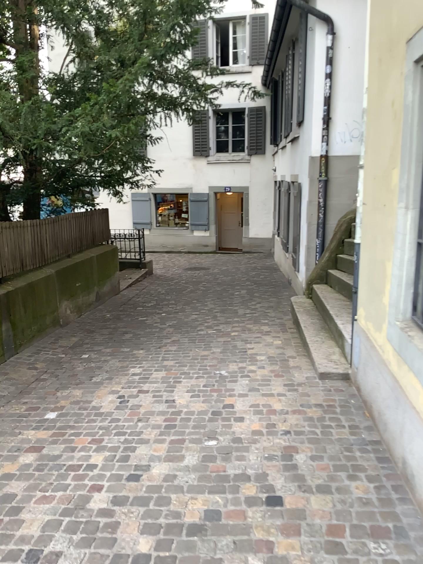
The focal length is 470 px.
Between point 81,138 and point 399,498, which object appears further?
point 81,138

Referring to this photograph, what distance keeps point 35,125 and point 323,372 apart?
328 centimetres

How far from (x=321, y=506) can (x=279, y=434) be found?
769 mm

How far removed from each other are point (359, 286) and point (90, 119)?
2774 mm

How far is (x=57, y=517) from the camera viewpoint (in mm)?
2350

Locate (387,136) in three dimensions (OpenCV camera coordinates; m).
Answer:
(1.09, -0.86, 2.90)

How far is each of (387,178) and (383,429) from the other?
1528mm

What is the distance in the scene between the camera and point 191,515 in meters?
2.33

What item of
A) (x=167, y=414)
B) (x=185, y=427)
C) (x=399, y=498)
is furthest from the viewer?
(x=167, y=414)

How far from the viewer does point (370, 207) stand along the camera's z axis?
3.25 meters

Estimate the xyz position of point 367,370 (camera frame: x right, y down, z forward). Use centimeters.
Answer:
(110, 66, 327)

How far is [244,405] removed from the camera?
11.7 ft

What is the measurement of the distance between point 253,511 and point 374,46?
3.00m

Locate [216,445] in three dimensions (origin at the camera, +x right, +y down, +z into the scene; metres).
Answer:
(0.03, 1.08, 2.99)

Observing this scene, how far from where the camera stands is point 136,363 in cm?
462

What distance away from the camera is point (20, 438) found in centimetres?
321

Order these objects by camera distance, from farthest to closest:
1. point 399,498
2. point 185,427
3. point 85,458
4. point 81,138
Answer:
point 81,138 > point 185,427 > point 85,458 > point 399,498

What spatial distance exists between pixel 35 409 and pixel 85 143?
2.49 meters

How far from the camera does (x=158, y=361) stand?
4668mm

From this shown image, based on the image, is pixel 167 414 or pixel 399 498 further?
pixel 167 414

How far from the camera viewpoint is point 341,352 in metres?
4.47

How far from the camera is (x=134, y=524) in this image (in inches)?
90.0
